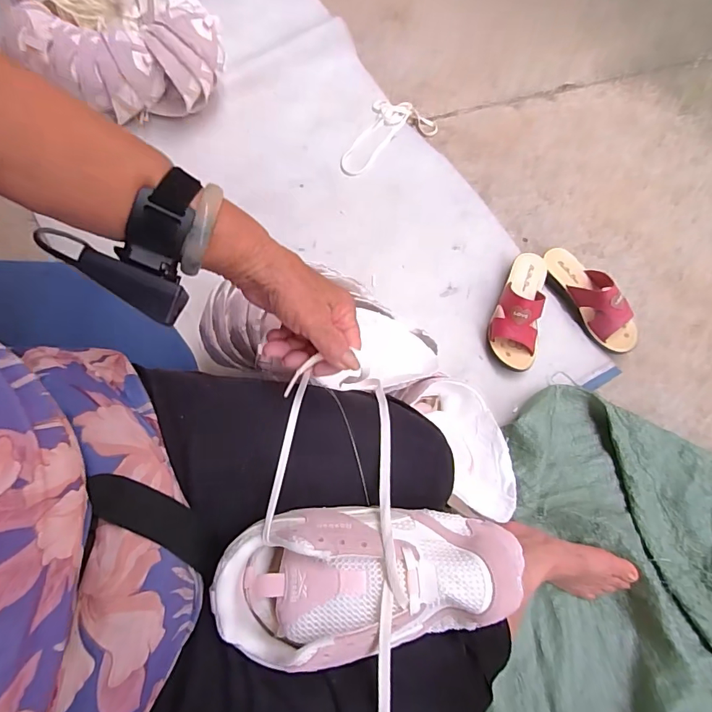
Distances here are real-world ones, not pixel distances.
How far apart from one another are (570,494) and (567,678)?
0.843ft

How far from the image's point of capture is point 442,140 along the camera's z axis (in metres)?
0.98

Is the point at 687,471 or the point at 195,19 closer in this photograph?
the point at 687,471

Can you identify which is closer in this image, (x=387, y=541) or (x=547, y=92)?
(x=387, y=541)

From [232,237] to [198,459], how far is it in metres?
0.18

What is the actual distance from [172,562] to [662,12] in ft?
5.53

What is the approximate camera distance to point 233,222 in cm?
31.1

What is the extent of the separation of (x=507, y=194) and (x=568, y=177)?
5.73 inches

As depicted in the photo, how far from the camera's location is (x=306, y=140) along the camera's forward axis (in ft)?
3.23

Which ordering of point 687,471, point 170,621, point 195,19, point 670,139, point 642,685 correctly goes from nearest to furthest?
point 170,621
point 642,685
point 687,471
point 195,19
point 670,139

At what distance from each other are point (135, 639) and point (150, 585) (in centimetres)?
3.0

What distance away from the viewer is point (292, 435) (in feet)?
1.23

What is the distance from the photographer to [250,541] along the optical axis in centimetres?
34.6

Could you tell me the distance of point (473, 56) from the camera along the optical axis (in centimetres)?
109.1

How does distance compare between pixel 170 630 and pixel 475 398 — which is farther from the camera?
pixel 475 398

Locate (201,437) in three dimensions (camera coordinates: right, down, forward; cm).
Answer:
(-12.6, 6.6, 36.3)

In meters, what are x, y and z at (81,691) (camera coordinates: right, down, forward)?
(-0.153, 0.187, 0.248)

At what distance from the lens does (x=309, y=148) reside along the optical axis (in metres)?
0.98

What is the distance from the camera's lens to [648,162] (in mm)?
981

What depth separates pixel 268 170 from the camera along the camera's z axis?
3.101 ft

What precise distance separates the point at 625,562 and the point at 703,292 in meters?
0.55

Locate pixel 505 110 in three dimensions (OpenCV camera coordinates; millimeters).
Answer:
(343, -562, 1018)

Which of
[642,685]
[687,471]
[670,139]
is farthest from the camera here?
[670,139]
